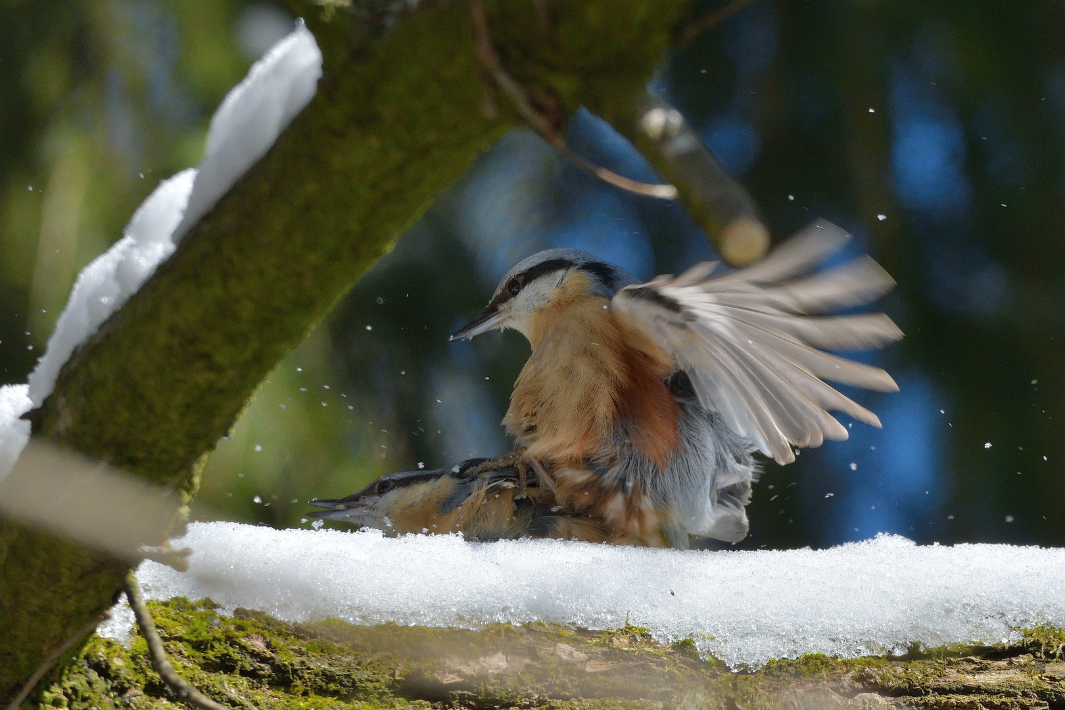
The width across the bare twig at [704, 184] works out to 1.2 cm.
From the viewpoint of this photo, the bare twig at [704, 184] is 26.9 cm away.
